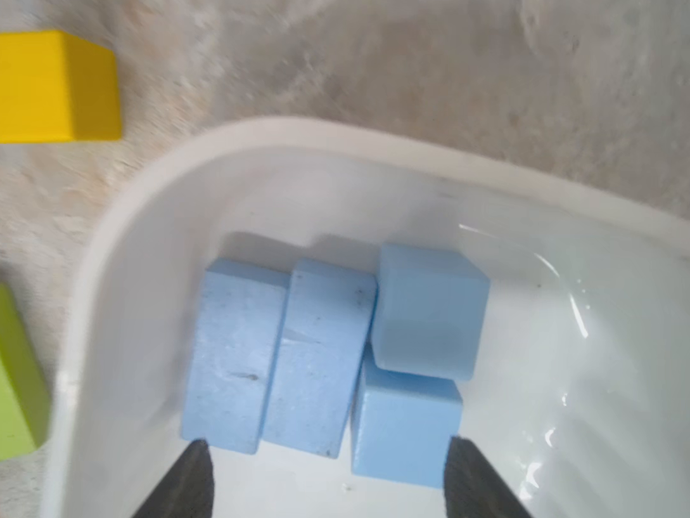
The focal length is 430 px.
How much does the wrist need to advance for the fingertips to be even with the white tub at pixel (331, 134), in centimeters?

about 2.3 cm

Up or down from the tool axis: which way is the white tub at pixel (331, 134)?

up

